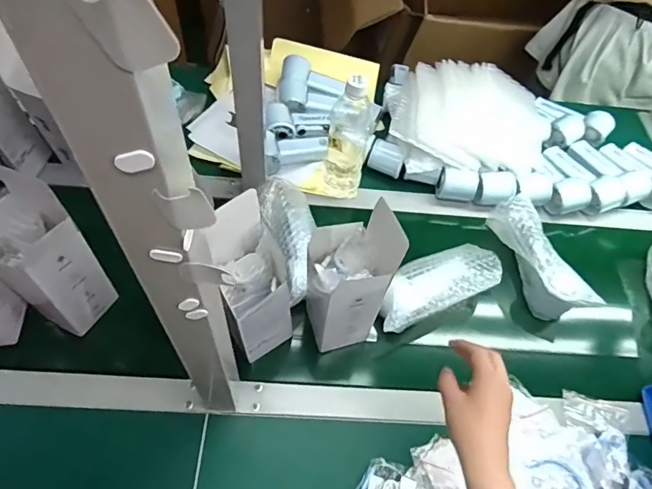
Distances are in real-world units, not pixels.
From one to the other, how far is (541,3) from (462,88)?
0.48 metres

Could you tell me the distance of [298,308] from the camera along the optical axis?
0.69 metres

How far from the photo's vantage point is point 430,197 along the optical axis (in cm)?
80.7

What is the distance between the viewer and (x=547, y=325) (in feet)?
2.34

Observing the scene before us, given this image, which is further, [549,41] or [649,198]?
[549,41]

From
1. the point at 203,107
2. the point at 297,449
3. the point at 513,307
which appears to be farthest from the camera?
the point at 203,107

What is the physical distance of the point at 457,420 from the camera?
1.324 ft

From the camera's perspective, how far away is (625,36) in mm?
906

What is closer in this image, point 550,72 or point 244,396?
point 244,396

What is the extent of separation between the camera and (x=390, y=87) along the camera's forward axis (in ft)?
2.84

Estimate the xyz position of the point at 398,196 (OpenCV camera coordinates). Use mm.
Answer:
(130, -87, 817)

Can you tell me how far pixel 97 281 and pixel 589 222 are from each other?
0.78 metres

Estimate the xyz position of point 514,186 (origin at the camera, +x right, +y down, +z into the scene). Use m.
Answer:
(0.317, -0.098, 0.762)

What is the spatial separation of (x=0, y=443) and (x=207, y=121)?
59.3cm

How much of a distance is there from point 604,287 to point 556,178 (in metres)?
0.40

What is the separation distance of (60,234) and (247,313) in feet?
0.73

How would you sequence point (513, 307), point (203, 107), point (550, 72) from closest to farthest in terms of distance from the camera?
1. point (513, 307)
2. point (203, 107)
3. point (550, 72)

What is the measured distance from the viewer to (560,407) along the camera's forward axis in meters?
0.61

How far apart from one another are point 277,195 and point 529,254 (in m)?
0.39

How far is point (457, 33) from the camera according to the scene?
44.79 inches

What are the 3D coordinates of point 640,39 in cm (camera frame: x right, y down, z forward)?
(62.0, -40.4, 89.6)

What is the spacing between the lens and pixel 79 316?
0.59m
